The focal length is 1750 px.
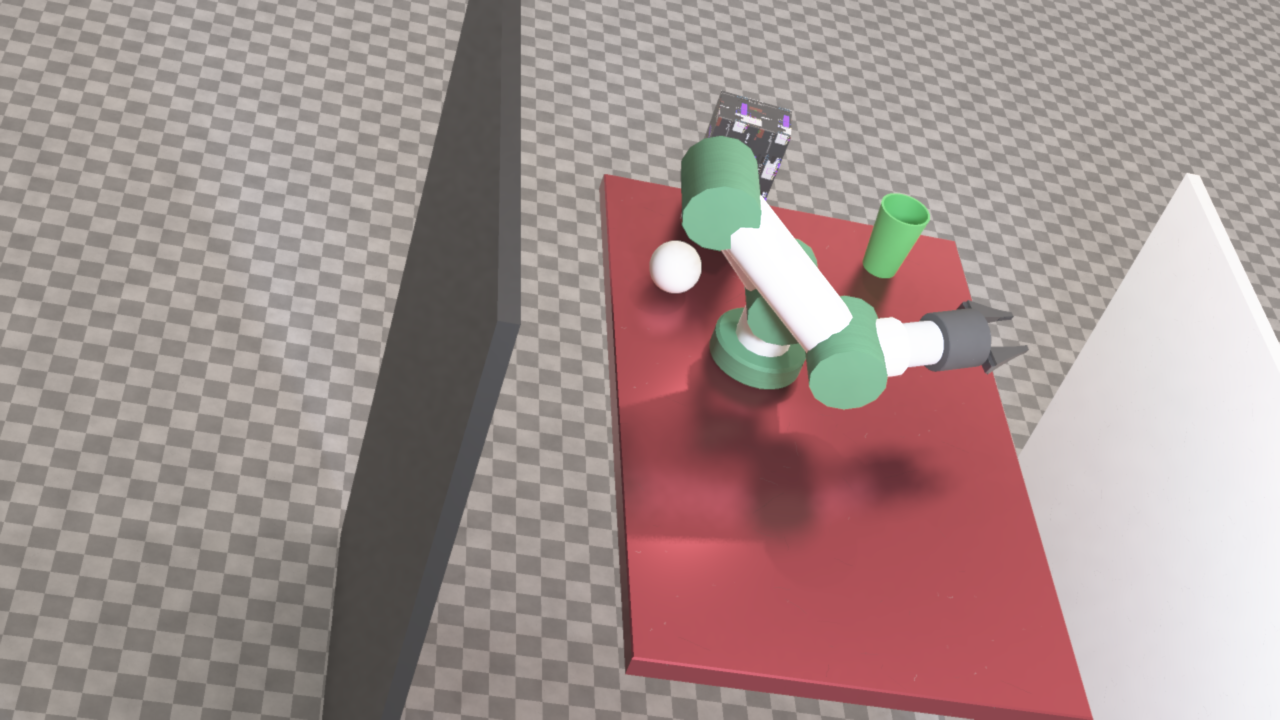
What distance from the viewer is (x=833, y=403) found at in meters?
2.060

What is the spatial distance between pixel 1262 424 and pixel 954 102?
2.425m

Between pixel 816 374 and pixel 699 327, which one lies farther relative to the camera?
pixel 699 327

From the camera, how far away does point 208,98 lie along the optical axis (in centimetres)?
366.6

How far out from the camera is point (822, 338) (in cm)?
203.6

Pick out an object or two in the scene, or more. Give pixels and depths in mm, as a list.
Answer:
- ball (675, 267): 2216 mm

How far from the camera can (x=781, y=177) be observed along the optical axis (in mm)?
4033

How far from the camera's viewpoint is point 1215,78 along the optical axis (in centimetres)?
500.9

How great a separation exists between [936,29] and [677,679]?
128.90 inches

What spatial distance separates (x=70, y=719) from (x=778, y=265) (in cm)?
126.1

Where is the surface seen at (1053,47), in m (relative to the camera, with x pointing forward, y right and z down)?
(4.877, 1.150, -0.869)

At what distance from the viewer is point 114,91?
3598 mm

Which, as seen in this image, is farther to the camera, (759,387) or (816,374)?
(759,387)

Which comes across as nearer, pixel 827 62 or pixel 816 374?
pixel 816 374

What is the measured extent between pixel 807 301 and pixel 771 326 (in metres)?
0.096

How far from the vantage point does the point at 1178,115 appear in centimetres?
478.3

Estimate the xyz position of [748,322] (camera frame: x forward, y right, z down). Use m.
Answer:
(2.108, 0.130, -0.045)

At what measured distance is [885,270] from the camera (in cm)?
240.3
